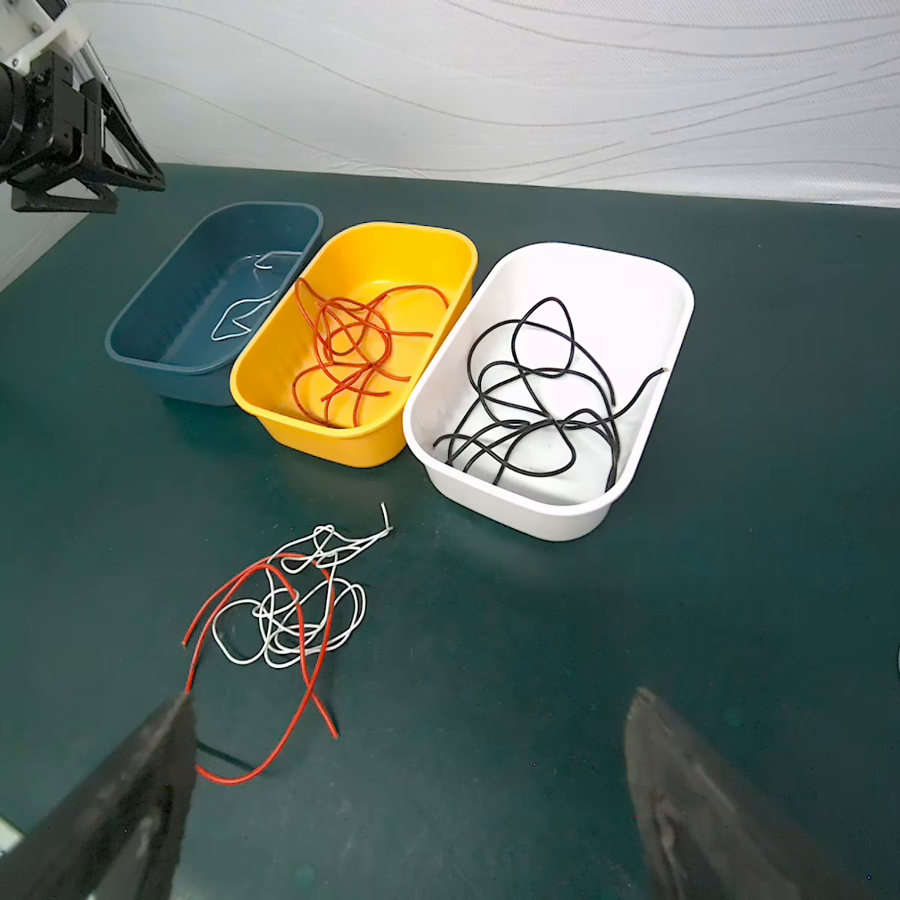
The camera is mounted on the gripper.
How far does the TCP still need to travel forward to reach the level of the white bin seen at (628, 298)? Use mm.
396 millimetres

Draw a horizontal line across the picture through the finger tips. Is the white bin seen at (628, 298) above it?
Yes

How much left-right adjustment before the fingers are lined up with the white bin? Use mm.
Right 202 millimetres

